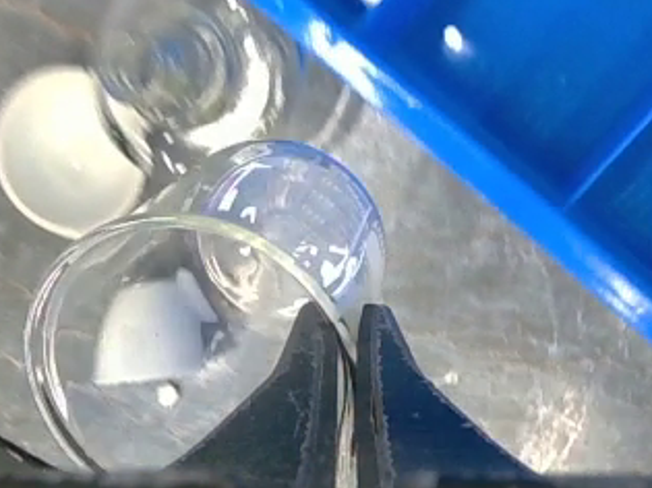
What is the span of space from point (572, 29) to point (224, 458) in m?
0.241

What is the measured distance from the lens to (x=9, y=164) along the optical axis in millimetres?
326

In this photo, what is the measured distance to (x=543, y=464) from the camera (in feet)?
1.025

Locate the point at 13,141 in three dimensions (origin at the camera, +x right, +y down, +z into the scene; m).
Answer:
(-0.124, -0.041, 0.325)

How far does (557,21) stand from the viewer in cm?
28.0

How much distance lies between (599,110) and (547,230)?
3.53 inches

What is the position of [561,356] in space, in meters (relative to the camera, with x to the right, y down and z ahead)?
(0.089, 0.042, 0.304)

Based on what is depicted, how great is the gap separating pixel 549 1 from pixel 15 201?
0.219 meters

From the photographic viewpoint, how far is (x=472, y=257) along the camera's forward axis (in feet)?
1.005

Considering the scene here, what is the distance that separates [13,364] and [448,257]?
19.9 cm

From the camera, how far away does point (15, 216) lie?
353 mm

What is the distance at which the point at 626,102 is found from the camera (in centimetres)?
27.8

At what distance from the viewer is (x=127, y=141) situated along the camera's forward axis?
0.973ft

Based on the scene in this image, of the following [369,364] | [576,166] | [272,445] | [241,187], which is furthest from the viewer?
[576,166]

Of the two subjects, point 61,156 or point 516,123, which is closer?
point 516,123

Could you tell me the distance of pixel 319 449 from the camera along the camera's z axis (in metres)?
0.084

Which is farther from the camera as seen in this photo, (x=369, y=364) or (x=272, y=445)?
(x=369, y=364)

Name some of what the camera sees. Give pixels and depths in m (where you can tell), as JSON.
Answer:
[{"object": "beaker", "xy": [203, 280]}, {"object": "tray", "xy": [328, 52], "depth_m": 0.221}]
